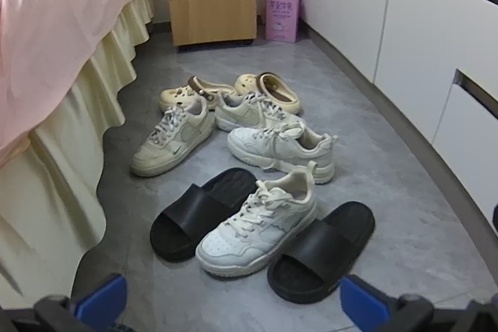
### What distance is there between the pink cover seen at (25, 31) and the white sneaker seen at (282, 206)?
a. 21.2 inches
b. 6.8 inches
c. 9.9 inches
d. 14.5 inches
a

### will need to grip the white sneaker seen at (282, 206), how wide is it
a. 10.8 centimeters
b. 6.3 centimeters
a

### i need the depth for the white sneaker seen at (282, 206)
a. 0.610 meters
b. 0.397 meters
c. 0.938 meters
a

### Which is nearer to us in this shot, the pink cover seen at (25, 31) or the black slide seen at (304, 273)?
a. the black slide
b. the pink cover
b

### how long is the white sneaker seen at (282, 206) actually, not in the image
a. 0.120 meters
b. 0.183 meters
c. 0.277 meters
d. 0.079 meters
c

